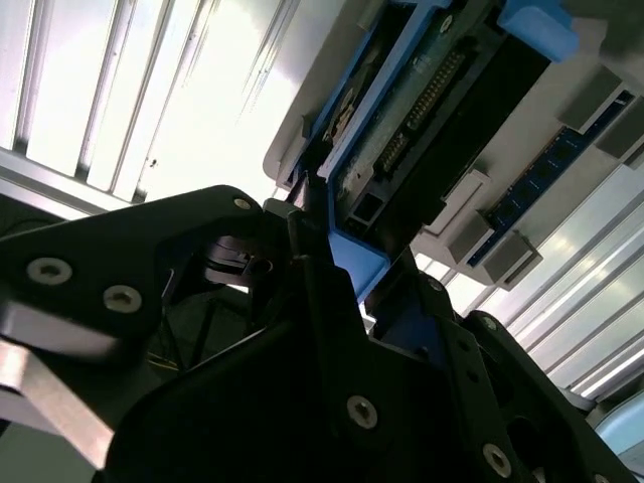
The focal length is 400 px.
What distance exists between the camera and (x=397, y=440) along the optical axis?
6.8 cm

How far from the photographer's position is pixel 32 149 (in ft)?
0.871

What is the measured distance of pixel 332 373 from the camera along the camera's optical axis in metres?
0.067

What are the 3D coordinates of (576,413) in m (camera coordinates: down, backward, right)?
(0.041, -0.093, 0.060)

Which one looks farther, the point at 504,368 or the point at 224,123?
the point at 224,123

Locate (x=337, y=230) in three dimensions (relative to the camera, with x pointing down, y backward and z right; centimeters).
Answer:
(-0.3, -12.2, 0.5)

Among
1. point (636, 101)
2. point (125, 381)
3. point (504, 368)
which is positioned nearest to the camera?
point (125, 381)

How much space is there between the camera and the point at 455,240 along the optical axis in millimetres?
293

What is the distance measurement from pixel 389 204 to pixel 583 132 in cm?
18.6

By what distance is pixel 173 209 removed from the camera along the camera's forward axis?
0.092m

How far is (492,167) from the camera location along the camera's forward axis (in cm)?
26.8

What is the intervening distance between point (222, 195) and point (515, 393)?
0.090 metres

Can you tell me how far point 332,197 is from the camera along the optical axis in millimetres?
135

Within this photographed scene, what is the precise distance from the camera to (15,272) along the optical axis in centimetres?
6.0

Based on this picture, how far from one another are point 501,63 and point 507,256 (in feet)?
0.742

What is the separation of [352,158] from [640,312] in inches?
13.95

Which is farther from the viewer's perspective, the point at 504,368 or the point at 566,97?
the point at 566,97

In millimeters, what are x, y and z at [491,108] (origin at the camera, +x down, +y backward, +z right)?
(-32, -98, 42)

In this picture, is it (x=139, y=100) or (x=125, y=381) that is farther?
(x=139, y=100)

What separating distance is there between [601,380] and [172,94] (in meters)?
0.464

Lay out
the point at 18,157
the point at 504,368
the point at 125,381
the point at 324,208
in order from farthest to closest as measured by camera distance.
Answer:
the point at 18,157
the point at 324,208
the point at 504,368
the point at 125,381

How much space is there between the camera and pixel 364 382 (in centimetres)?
6.8

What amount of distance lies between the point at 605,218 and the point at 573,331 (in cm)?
11.7
